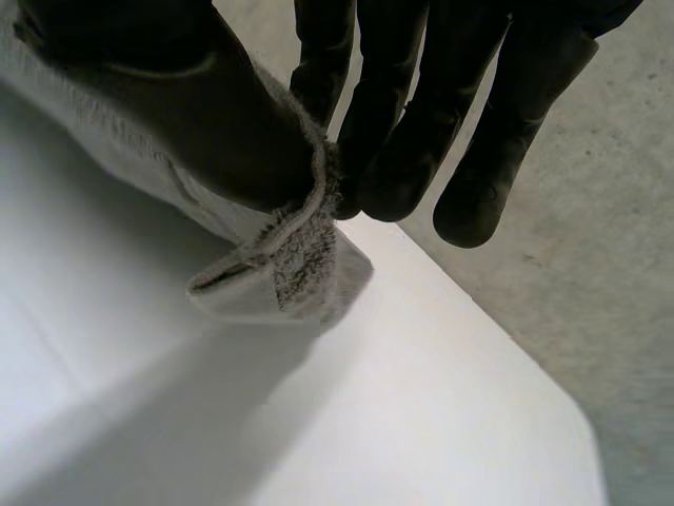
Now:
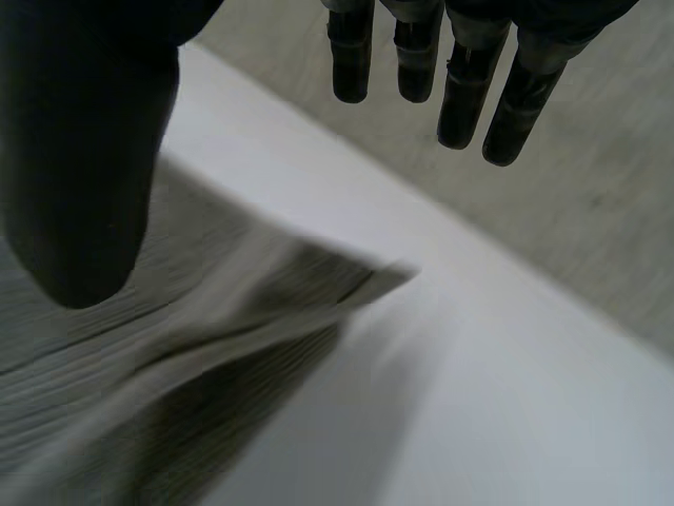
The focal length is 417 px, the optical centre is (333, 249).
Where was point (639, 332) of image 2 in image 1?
[538, 358]
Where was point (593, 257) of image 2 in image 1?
[516, 299]
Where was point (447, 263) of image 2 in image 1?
[412, 289]
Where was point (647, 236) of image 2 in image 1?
[554, 291]
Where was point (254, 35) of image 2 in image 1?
[280, 65]
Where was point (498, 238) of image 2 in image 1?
[451, 273]
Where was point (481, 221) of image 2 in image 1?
[441, 258]
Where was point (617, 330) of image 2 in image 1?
[523, 355]
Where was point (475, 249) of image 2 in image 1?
[433, 280]
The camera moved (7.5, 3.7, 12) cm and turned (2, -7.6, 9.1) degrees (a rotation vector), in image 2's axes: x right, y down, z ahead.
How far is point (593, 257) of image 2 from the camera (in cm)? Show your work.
In image 1: (516, 299)
Lens distortion: small
With the camera's turn undone = (516, 299) rotated by (-2, 7.6, -9.1) degrees = (595, 281)
Shift in y = 281 − 257 = 24 px
Pixels from centre = 281 − 249 = 32 px
Depth = (focal length × move down − pixels from centre × move ahead) ÷ shift = (417 × 3.7 − 32 × 12) ÷ 24 = (1542.9 − 384) ÷ 24 = 1158.9 ÷ 24 = 48.3 cm
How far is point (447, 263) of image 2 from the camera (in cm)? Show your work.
In image 1: (412, 289)
Lens distortion: small
With the camera's turn undone = (412, 289) rotated by (-2, 7.6, -9.1) degrees = (478, 287)
Shift in x = 478 − 447 = 31 px
Pixels from centre = 478 − 333 = 145 px
Depth = (focal length × move right − pixels from centre × move ahead) ÷ shift = (417 × 7.5 − 145 × 12) ÷ 31 = (3127.5 − 1740) ÷ 31 = 1387.5 ÷ 31 = 44.8 cm
